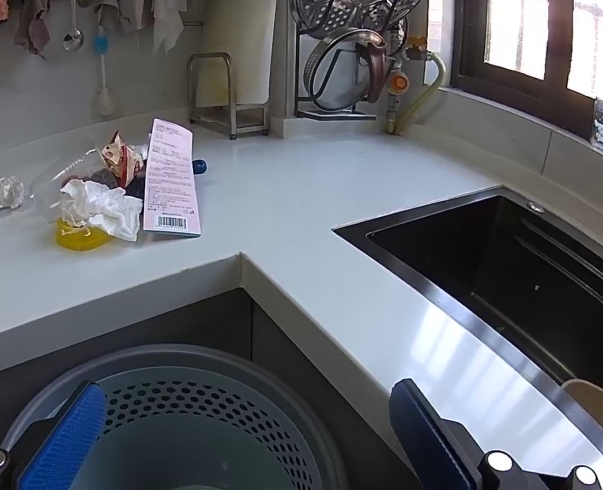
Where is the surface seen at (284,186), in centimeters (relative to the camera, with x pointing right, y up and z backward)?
(-2.0, 7.3, -44.2)

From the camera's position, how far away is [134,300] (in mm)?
253

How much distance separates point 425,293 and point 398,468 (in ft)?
0.443

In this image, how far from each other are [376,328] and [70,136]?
28.61 inches

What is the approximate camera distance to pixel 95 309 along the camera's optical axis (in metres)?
0.233

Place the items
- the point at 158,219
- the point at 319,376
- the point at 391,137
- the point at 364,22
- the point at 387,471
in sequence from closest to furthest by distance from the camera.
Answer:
1. the point at 387,471
2. the point at 319,376
3. the point at 158,219
4. the point at 364,22
5. the point at 391,137

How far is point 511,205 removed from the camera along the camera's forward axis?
0.526m

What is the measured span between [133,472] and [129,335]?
19.6cm

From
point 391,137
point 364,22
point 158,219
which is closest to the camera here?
point 158,219

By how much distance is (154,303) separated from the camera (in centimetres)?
26.7

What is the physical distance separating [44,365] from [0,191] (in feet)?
0.901

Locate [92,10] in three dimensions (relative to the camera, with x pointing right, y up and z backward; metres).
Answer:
(-0.397, 0.513, -0.523)

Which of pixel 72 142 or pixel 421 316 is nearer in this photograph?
pixel 421 316

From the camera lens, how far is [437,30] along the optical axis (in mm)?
678

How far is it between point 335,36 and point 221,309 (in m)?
0.494

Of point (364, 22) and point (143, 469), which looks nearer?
point (143, 469)

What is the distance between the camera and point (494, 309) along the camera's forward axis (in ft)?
1.892

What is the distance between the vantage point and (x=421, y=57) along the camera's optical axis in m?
0.659

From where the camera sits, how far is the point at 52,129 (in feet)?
1.947

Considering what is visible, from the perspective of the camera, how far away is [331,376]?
23.0 centimetres

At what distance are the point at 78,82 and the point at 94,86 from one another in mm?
38

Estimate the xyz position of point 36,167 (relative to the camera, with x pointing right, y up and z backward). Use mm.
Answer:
(-493, 170, -529)

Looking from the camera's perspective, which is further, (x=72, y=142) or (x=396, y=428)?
(x=72, y=142)
